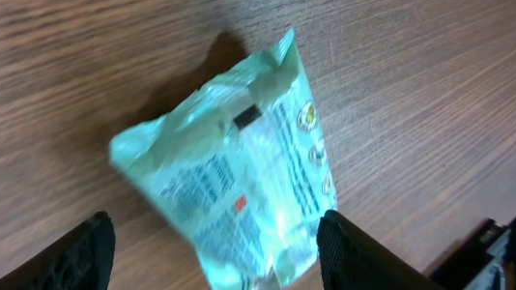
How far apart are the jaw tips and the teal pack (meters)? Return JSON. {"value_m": 0.024}
